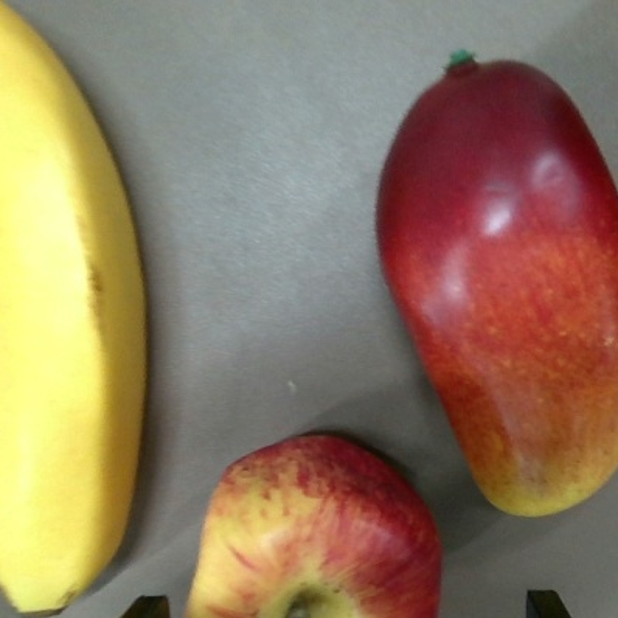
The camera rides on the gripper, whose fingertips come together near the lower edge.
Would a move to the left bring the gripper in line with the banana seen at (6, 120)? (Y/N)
Y

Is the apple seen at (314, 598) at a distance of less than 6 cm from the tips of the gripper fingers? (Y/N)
Y

